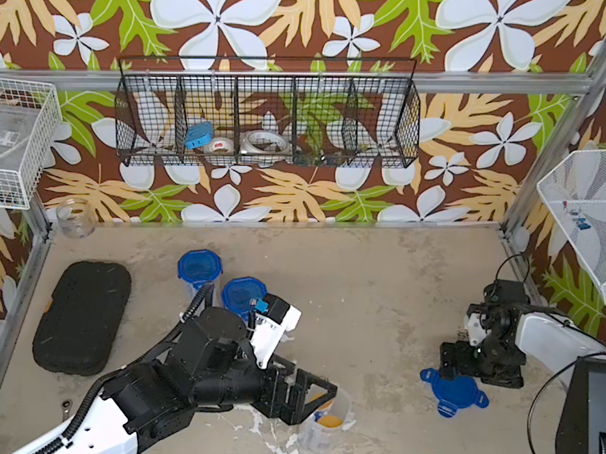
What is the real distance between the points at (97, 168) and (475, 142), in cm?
86.1
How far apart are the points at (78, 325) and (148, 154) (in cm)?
41.3
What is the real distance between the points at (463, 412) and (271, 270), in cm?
50.1
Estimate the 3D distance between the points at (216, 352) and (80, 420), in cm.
15.3
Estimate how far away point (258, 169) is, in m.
1.144
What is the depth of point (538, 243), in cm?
117.3
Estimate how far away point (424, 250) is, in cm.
119.5
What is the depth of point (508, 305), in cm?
72.3
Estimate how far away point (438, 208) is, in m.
1.237
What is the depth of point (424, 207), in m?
1.234
